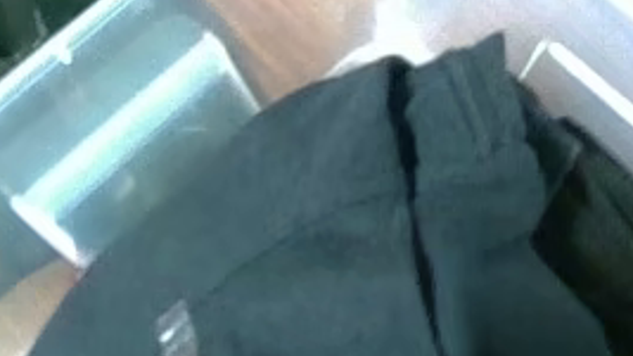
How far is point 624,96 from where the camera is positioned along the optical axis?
0.811ft

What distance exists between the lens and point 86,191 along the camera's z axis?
0.265 metres

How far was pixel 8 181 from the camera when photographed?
251 mm

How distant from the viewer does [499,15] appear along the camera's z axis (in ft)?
0.878

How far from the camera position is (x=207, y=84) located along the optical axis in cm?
27.8

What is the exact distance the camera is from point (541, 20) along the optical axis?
252 millimetres

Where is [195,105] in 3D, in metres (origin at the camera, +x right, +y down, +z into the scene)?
(-0.042, -0.025, 0.278)

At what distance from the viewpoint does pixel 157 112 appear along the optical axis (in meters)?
0.270

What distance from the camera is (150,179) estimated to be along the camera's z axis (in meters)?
0.278

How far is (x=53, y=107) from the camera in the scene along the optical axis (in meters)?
0.245
